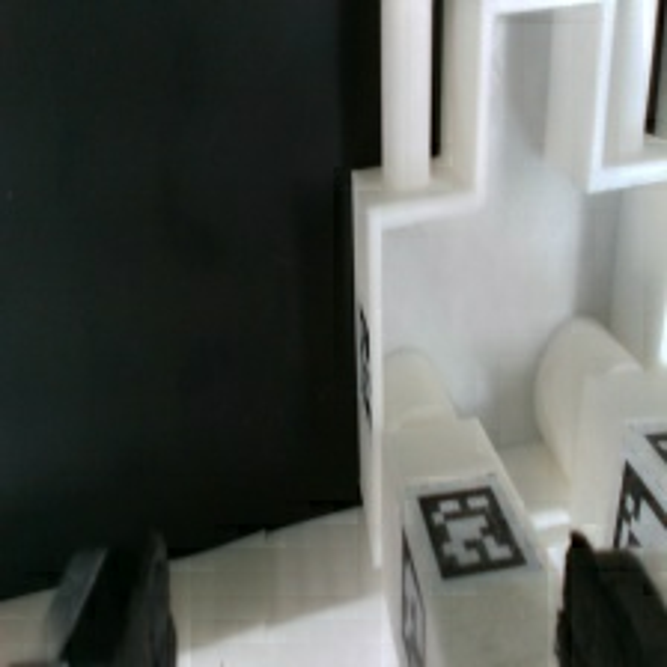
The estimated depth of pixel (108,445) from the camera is 17cm.
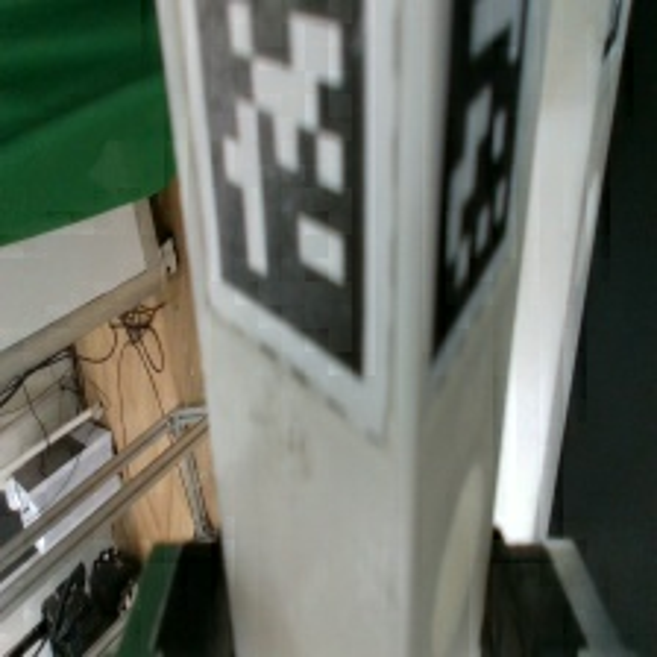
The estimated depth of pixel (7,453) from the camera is 385cm.
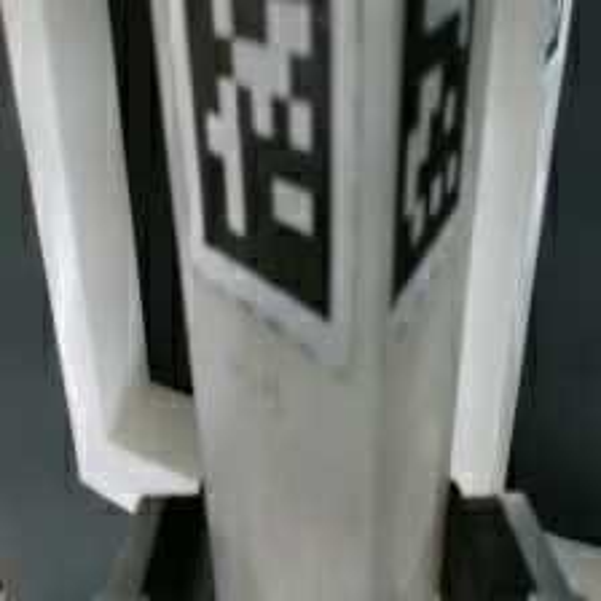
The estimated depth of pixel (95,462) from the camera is 20cm.
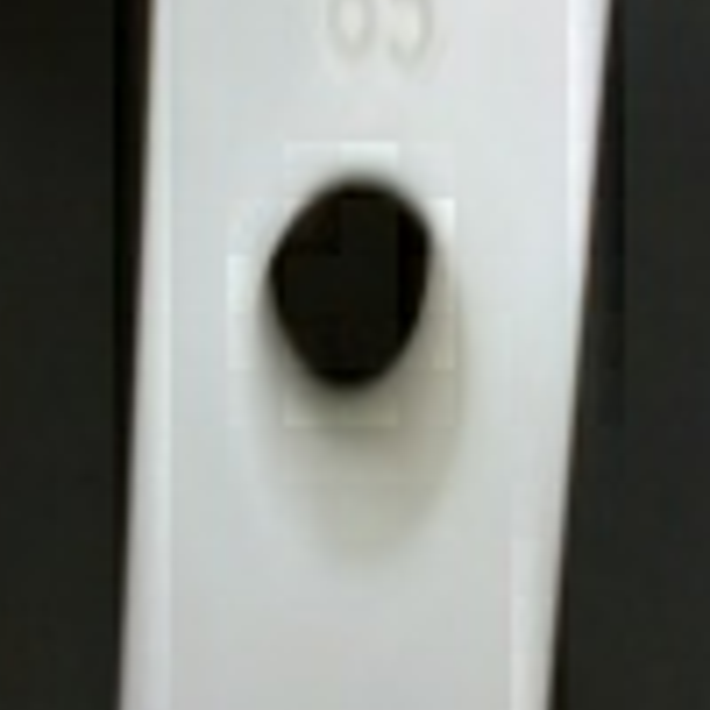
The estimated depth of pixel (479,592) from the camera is 8cm.
